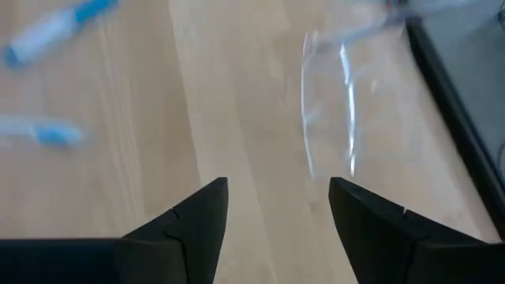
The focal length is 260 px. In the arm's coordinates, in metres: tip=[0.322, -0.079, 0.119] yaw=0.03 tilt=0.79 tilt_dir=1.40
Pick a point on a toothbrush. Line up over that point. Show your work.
Toothbrush: pixel (61, 24)
Where the gripper would land: (238, 219)
Error right in the image ≈ -0.171 m
Error up in the image ≈ 0.165 m
Image right, in the arm's axes = (cos(yaw), sin(yaw)) = (cos(0.03), sin(0.03)) = (1.000, 0.030)
Image up, in the arm's axes = (-sin(yaw), cos(yaw)) = (-0.030, 1.000)
Move = error right * image right + error up * image up = -0.171 * (1.000, 0.030) + 0.165 * (-0.030, 1.000) = (-0.176, 0.160) m
Target = tip + move = (0.322, -0.079) + (-0.176, 0.160) = (0.146, 0.081) m
Distance to move = sqrt((-0.176)^2 + 0.160^2) = 0.238 m
Lined up before the move (within 0.02 m)? 0.238 >= 0.02, so no
